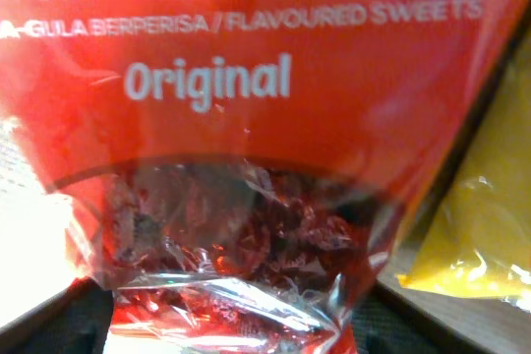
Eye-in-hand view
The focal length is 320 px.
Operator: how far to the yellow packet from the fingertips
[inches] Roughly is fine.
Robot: Approx. 3 inches
